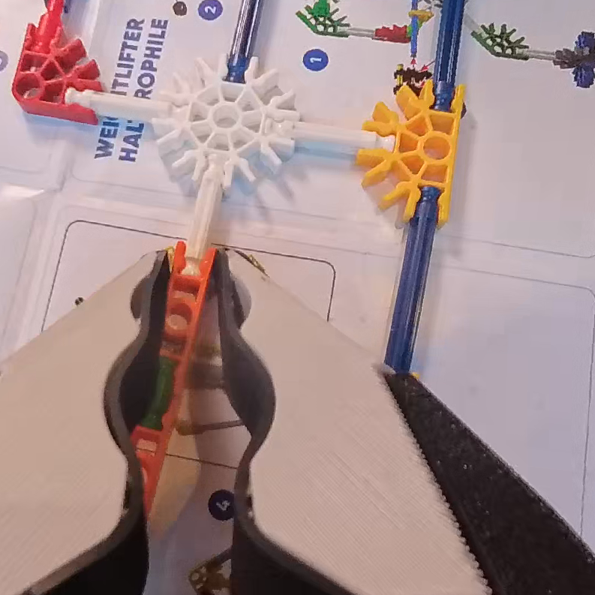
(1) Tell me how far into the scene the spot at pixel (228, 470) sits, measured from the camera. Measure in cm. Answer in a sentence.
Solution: The distance between the lens and the spot at pixel (228, 470) is 14.1 centimeters.
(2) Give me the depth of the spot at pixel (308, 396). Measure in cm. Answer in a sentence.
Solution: The camera sees the spot at pixel (308, 396) at a depth of 9.3 centimeters.
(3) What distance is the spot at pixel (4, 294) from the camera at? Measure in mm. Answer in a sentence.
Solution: The estimated depth of the spot at pixel (4, 294) from the camera is 145 millimeters.
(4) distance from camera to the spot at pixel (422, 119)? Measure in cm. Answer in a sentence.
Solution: The spot at pixel (422, 119) is at a depth of 16.2 centimeters.
